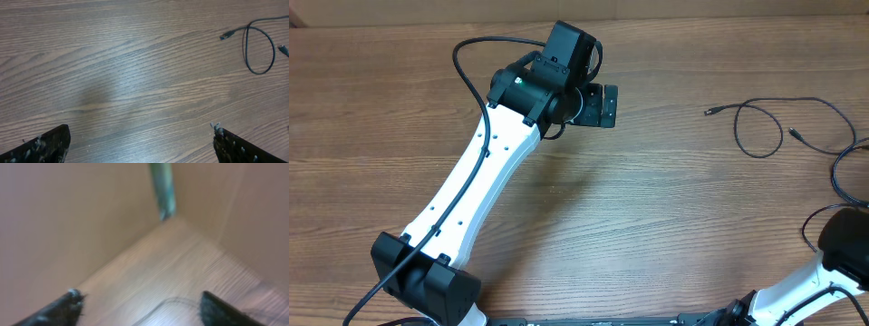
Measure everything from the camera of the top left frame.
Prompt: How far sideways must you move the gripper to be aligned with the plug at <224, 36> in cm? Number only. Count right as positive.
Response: +21.0

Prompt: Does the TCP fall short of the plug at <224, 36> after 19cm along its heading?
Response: yes

